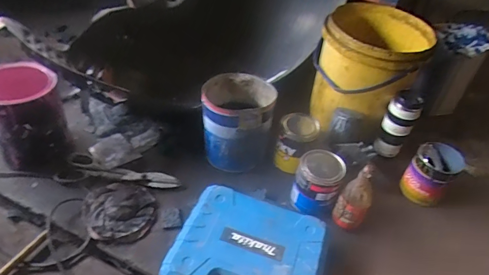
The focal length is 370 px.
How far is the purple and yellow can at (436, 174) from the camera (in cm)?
89.4
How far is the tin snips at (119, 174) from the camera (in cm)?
87.5
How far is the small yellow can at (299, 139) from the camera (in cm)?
94.5
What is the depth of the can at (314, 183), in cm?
85.7
